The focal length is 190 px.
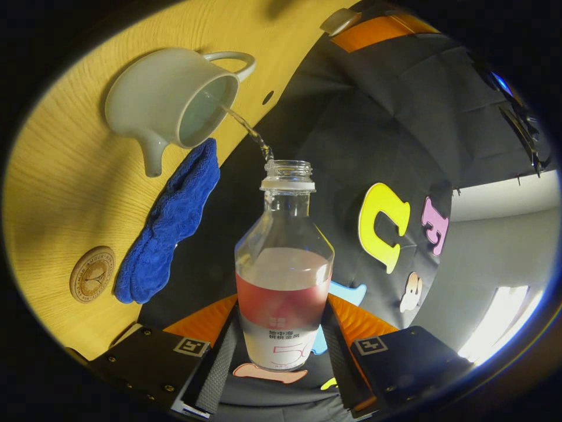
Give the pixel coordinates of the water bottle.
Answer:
[283,275]

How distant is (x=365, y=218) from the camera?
0.586 metres

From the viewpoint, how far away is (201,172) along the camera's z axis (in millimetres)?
268

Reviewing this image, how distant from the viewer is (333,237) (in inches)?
21.99

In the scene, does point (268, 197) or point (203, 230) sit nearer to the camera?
point (268, 197)

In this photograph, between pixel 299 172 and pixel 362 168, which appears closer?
pixel 299 172

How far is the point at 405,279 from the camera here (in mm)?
671

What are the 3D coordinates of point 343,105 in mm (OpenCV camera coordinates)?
(228, -438, 556)

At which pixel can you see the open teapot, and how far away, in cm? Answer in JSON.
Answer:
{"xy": [170, 99], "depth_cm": 6.6}

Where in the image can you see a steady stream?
[249,132]

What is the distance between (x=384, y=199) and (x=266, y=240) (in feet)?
2.212

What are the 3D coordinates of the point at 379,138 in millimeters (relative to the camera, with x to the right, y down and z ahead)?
(383, -324, 610)

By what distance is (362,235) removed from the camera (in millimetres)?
571

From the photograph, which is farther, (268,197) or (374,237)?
(374,237)

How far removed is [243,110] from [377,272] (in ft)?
2.367

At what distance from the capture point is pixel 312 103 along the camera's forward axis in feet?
1.806

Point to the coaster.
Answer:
(92,274)

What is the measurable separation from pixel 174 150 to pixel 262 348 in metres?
0.265

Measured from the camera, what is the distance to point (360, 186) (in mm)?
635

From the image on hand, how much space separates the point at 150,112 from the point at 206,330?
0.137 metres

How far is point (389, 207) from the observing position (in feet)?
2.103
